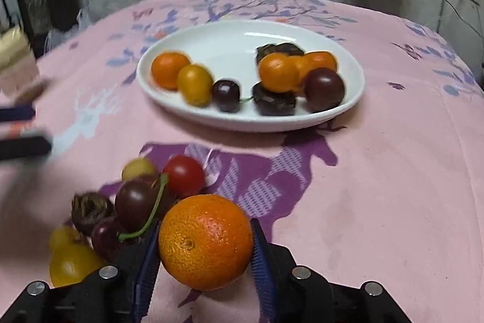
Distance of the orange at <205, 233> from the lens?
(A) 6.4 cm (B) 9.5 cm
B
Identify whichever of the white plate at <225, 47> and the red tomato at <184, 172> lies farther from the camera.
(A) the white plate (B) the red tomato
A
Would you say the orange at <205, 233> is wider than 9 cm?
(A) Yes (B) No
B
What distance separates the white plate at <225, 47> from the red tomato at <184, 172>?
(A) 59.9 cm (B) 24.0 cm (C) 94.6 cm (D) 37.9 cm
B
